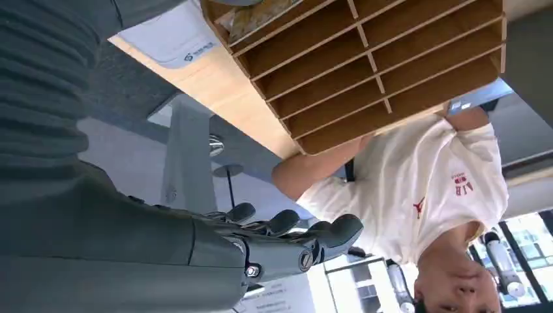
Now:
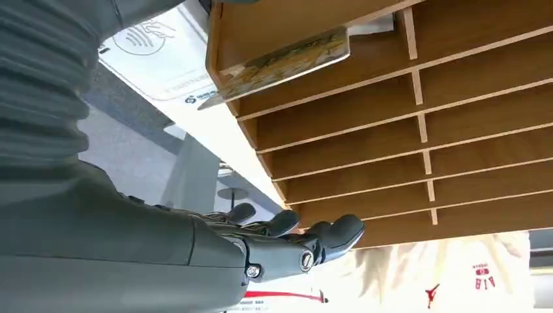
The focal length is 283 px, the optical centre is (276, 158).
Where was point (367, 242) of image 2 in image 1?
[346, 140]
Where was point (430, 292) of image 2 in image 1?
[417, 205]
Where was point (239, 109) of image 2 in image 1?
[232, 48]
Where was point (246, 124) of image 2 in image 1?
[239, 59]
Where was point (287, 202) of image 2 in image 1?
[280, 119]
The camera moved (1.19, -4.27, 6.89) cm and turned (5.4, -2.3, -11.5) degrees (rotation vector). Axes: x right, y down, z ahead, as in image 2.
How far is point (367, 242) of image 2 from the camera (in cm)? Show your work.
Match in image 1: (346, 140)
Lens distortion: small
With the camera's turn undone = (346, 140) rotated by (-5.4, 2.3, 11.5) degrees = (358, 182)
Disparity in y = 182 − 242 = -60 px
Pixels from centre = 182 − 158 = 24 px
Depth = (focal length × move down − pixels from centre × move ahead) / disparity = (283 × (-4.27) − 24 × 6.89) / (-60) = (-1208.41 − 165.36) / (-60) = -1373.77 / (-60) = 22.9 cm
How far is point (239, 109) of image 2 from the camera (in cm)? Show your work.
Match in image 1: (232, 48)
Lens distortion: small
With the camera's turn undone = (232, 48) rotated by (-5.4, 2.3, 11.5) degrees = (264, 73)
Disparity in y = 73 − 109 = -36 px
Pixels from centre = 73 − 158 = -85 px
Depth = (focal length × move down − pixels from centre × move ahead) / disparity = (283 × (-4.27) − (-85) × 6.89) / (-36) = (-1208.41 − (-585.65)) / (-36) = -622.76 / (-36) = 17.3 cm
